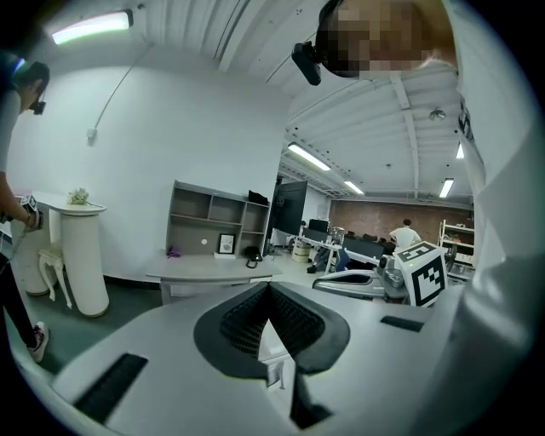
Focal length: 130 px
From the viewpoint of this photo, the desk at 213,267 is 0.901 meters away.
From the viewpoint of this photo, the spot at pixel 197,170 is 1.010 meters away.
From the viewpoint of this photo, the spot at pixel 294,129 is 2.228 meters away.
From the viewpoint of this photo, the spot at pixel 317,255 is 3.236 meters away.
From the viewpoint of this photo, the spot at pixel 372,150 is 2.082 meters away.
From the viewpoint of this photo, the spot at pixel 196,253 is 1.076 meters away.
